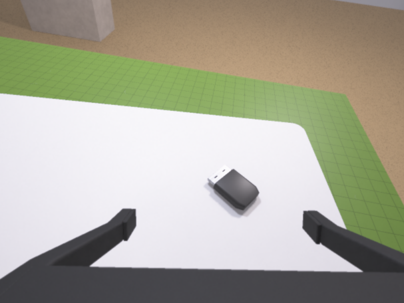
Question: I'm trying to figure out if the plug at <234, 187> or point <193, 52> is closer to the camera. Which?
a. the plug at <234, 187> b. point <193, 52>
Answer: a

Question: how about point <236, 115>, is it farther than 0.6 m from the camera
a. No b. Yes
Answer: a

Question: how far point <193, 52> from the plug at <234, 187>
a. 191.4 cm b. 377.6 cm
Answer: a

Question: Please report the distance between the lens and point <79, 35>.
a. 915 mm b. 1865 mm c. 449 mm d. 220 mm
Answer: b

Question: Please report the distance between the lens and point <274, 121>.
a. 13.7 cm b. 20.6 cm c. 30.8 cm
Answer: c

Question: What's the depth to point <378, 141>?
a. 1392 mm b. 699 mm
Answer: a

